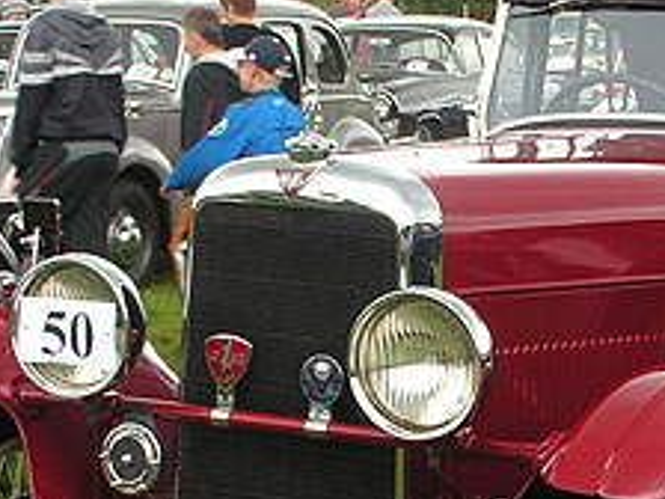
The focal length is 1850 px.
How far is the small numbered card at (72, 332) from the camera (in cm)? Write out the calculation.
Endpoints: (13, 334), (117, 342)
Real span ~ 20.3 cm
Apparent span = sqrt((117 - 13)**2 + (342 - 334)**2) = 104 px
Depth = focal length * real span / apparent span = 1850 * 20.3 / 104 = 361.1 cm
